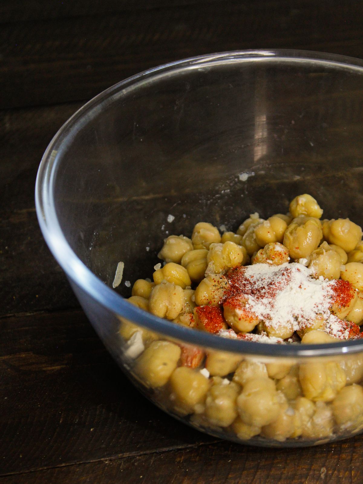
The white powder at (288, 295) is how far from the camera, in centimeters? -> 26.2
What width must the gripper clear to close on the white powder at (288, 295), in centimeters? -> 2.8
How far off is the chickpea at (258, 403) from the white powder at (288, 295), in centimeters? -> 4.6
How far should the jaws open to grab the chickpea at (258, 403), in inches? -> 0.4
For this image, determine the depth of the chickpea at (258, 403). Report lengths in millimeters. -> 227
